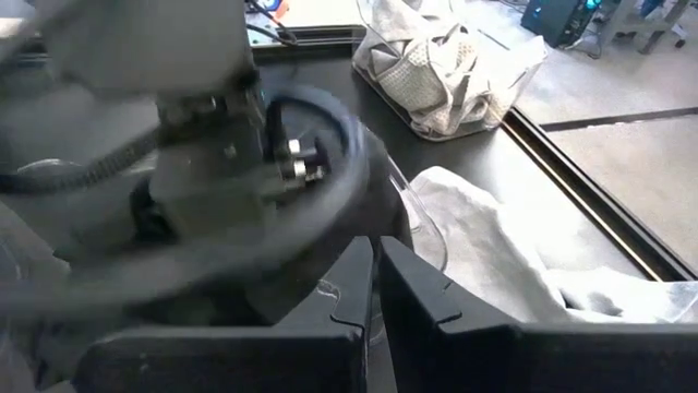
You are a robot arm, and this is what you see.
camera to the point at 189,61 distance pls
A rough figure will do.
I'd estimate 12 centimetres.
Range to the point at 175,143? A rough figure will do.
Roughly 17 centimetres from the viewpoint.
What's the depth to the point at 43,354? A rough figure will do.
It's about 21 centimetres away.
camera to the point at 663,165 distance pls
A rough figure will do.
189 centimetres.
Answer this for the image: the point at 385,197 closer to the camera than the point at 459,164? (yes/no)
Yes
